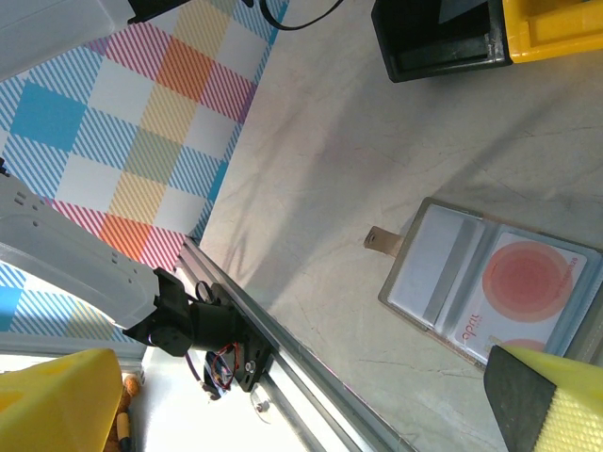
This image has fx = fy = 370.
<question>How do point (247, 16) and point (114, 280) compare, which is closer to the camera? Format: JSON</question>
<answer>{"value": "point (114, 280)"}</answer>
<question>what depth is point (77, 173) at
I need it in m. Round it. Format: JSON</question>
<answer>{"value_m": 0.66}</answer>
<question>For this image, determine the depth of point (247, 344). I need it in m. Round it. Format: JSON</question>
<answer>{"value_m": 0.48}</answer>
<question>I want to know how far point (107, 315) is from point (541, 286). I need it in m. Round it. Format: JSON</question>
<answer>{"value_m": 0.41}</answer>
<question>Between point (541, 286) and point (107, 315), what's closest to the camera? Format: JSON</question>
<answer>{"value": "point (541, 286)"}</answer>
<question>Please tell me the depth of point (194, 133) as seen from the camera. I need it in m. Round it. Format: JSON</question>
<answer>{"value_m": 0.74}</answer>
<question>Next, the distance between point (247, 344) and point (77, 173). I need it in m. Round it. Format: JSON</question>
<answer>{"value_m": 0.44}</answer>
